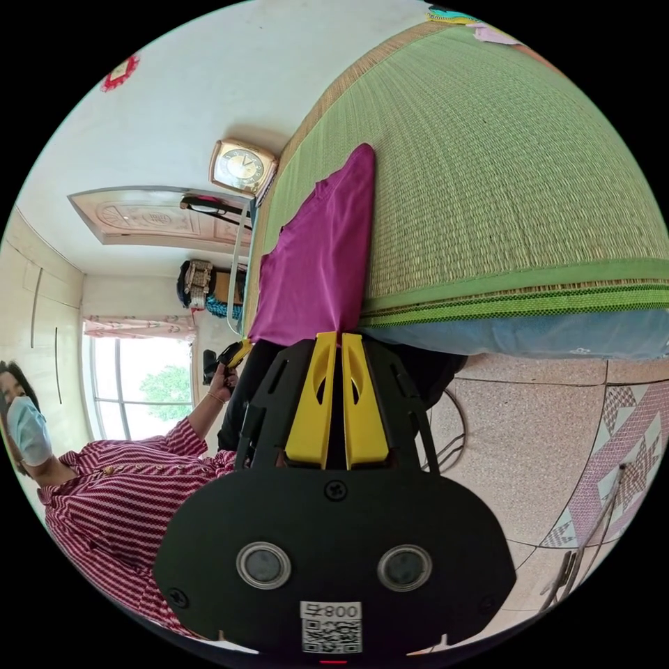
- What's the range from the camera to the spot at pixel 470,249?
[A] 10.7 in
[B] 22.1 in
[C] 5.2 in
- C
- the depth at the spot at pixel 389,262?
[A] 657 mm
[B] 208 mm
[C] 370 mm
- B
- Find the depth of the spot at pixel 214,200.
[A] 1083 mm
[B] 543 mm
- A
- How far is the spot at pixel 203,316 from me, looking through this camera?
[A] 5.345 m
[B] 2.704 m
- B
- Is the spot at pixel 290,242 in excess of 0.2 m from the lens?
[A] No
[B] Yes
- B
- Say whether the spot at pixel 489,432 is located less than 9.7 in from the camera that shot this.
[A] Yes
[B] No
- B
